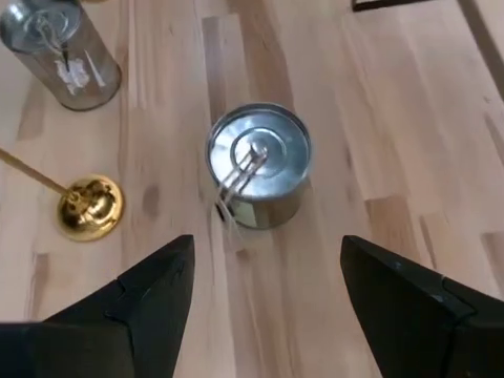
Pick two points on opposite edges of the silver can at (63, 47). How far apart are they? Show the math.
Actual span ≈ 7.2 cm
Edge pixels: (35, 75), (91, 22)
Span in pixels = √((91 − 35)² + (75 − 22)²) = 77 px
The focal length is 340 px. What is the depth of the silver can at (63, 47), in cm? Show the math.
Depth = focal length × actual span ÷ span in pixels = 340 × 7.2 ÷ 77 = 31.8 cm
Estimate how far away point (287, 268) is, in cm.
29.9
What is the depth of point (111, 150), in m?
0.352
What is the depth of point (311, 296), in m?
0.290
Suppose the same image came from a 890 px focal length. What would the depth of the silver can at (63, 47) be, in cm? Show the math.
Depth = focal length × actual span ÷ span in pixels = 890 × 7.2 ÷ 77 = 83.2 cm
